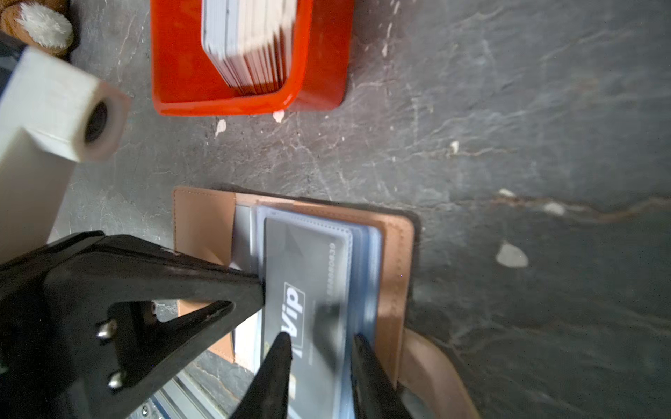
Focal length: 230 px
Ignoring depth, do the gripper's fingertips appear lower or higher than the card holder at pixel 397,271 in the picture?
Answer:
lower
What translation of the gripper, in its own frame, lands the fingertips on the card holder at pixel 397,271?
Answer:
1.2 in right, 1.0 in up, 0.4 in forward
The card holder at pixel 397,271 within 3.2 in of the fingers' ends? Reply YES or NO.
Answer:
YES
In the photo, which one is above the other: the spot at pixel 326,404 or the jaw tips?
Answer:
the jaw tips
